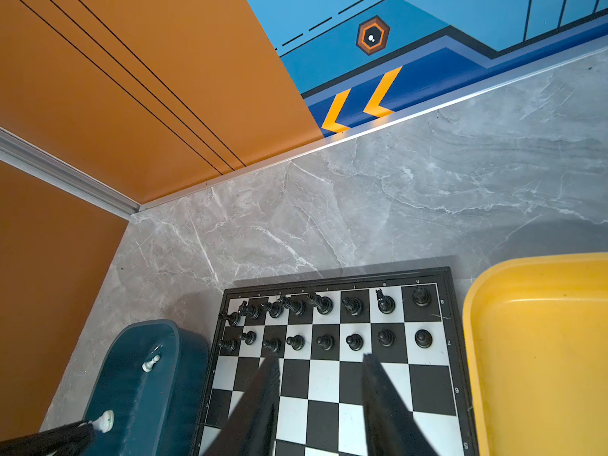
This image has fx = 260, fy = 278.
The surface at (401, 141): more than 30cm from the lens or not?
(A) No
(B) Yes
B
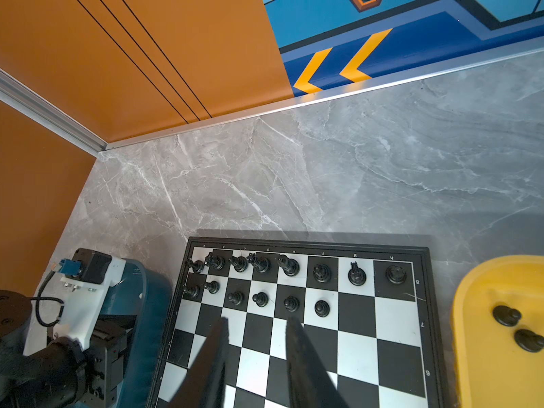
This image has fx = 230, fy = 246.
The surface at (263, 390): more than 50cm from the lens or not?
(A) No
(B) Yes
A
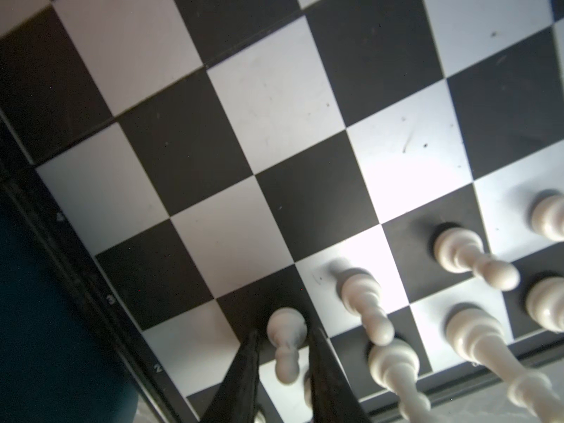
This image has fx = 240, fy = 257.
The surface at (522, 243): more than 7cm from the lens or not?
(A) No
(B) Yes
B
